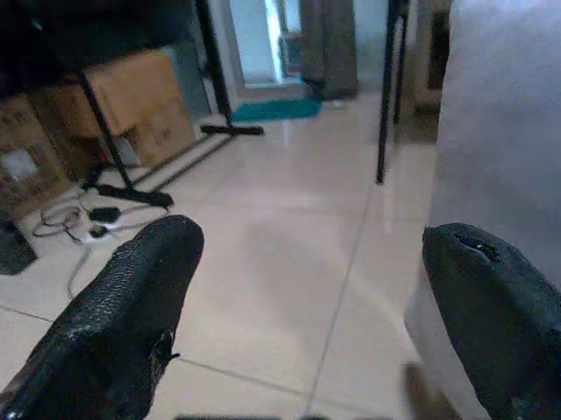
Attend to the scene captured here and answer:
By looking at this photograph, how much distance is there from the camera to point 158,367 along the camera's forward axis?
0.236ft

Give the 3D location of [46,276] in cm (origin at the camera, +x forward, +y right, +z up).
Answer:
(96.8, -66.6, -17.5)

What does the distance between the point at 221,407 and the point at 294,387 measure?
0.131 metres

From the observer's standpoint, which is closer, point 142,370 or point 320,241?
point 142,370

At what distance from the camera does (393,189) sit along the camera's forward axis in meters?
1.098

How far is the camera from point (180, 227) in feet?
0.279

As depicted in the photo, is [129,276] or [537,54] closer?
[129,276]

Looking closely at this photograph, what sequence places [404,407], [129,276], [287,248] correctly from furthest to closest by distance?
1. [287,248]
2. [404,407]
3. [129,276]

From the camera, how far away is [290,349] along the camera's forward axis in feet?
2.260

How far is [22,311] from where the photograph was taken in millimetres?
863

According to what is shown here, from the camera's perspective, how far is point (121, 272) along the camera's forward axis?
6.6 cm

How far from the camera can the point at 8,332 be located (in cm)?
81.6

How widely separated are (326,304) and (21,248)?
89.1cm

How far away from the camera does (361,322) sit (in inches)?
28.29

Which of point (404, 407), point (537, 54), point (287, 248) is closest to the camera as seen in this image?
point (537, 54)

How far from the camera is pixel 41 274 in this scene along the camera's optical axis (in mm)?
978

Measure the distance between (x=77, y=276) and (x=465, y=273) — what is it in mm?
1069

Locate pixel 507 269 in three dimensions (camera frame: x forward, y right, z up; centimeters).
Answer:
(6.8, 4.3, -1.1)

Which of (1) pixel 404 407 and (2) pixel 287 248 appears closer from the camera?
(1) pixel 404 407

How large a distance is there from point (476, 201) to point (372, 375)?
44.9 cm

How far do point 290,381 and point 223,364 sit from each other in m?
0.135

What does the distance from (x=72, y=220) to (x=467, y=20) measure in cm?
128.1

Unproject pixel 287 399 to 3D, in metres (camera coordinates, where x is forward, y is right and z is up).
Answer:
(0.611, 0.001, -0.324)
